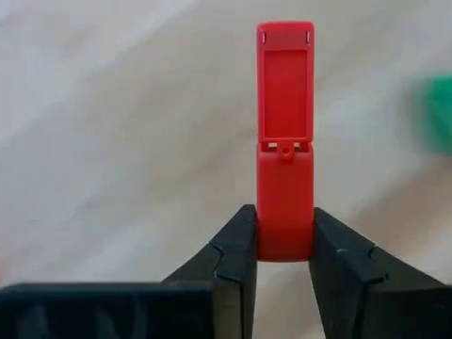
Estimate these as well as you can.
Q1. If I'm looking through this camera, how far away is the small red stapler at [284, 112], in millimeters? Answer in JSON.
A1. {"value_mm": 89}

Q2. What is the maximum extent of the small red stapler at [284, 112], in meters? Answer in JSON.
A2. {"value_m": 0.069}

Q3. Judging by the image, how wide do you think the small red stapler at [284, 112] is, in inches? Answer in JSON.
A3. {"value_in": 0.6}

